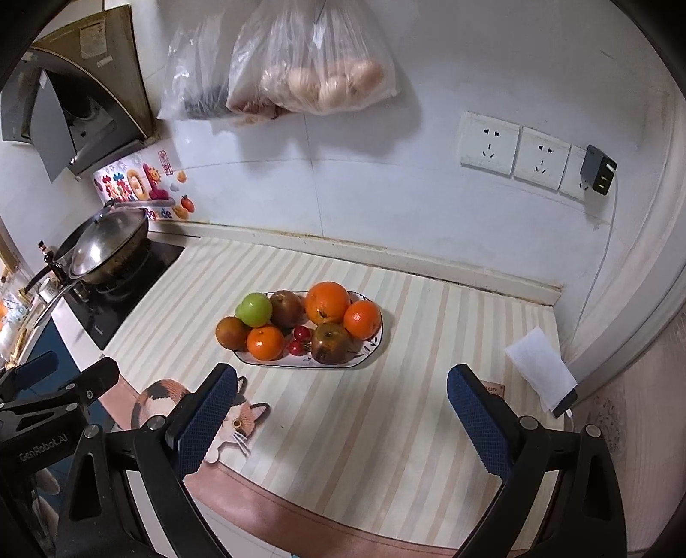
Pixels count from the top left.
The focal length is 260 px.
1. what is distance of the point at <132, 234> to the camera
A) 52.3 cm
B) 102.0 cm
A
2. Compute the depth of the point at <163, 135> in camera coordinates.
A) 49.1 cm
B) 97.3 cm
A
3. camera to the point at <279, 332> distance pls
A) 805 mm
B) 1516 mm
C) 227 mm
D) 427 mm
D
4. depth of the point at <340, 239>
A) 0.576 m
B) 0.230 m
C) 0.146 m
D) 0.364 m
A
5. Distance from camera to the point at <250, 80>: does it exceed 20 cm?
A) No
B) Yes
B
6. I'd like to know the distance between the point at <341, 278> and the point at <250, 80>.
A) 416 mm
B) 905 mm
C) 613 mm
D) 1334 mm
A
